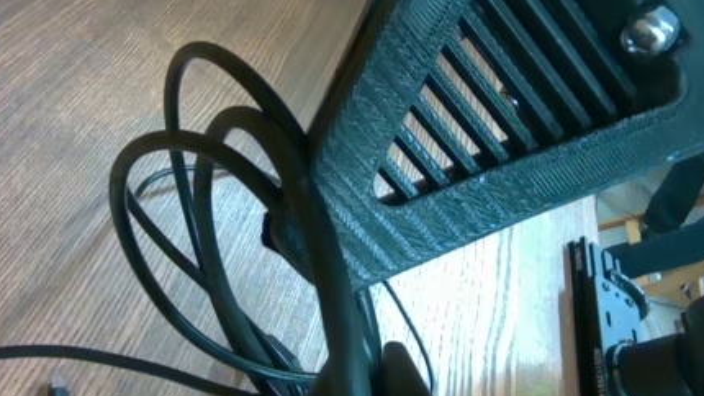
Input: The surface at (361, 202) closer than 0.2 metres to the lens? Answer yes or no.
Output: Yes.
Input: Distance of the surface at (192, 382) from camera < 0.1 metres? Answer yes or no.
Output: No.
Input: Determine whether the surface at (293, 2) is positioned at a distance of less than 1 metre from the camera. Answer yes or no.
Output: Yes.
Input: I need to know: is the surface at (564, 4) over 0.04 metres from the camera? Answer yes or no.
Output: Yes.
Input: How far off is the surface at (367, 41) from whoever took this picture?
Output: 0.074 metres.
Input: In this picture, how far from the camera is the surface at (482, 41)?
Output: 0.075 metres.
